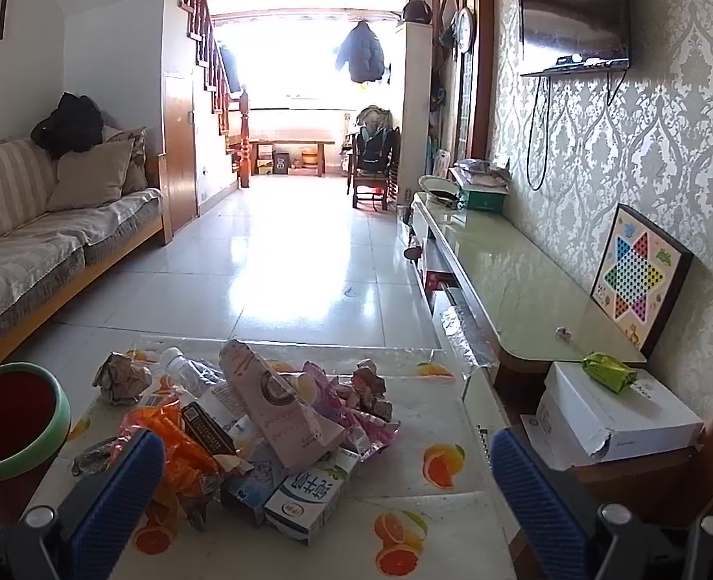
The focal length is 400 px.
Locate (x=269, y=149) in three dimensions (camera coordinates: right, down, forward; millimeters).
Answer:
(-1059, -1777, 4716)

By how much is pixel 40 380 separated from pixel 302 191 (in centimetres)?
356.9

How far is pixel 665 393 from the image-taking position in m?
0.623

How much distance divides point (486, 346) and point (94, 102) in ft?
8.601

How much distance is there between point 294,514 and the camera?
1.037 feet

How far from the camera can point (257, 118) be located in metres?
4.392

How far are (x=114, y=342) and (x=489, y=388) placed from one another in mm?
1304

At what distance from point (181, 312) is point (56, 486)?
130.7 cm

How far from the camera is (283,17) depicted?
138.73 inches

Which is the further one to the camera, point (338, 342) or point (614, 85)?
point (338, 342)

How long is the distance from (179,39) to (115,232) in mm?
1503

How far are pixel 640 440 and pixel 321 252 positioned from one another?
6.517 feet

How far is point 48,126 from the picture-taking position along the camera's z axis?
1585 mm

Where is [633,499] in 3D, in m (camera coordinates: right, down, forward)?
(0.492, 0.348, 0.495)

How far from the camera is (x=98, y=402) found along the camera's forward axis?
45.5 centimetres

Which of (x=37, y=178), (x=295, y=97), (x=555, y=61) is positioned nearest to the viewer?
(x=555, y=61)

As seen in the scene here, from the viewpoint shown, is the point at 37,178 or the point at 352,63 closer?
the point at 37,178

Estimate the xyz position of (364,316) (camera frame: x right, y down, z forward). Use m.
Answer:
(0.034, 0.111, 1.654)

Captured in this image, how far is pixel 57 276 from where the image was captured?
1202mm

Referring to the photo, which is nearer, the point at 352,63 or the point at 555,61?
the point at 555,61

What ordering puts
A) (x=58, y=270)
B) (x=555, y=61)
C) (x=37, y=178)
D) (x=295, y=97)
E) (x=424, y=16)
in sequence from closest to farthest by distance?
(x=555, y=61), (x=58, y=270), (x=37, y=178), (x=424, y=16), (x=295, y=97)

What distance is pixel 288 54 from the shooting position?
150.17 inches

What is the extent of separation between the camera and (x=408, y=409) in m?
0.515
